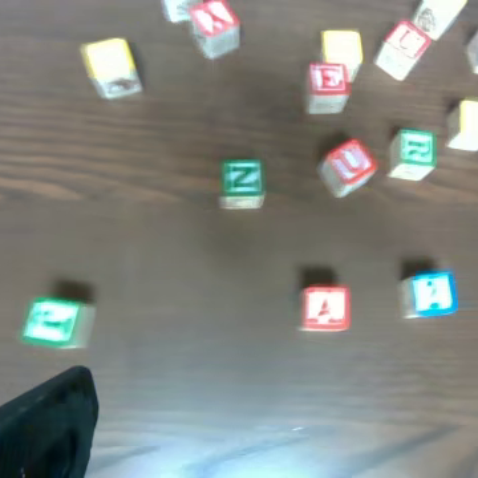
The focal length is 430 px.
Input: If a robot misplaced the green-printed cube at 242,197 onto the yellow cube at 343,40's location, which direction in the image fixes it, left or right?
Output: Left
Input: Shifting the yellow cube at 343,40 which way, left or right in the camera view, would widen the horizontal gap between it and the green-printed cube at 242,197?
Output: Right
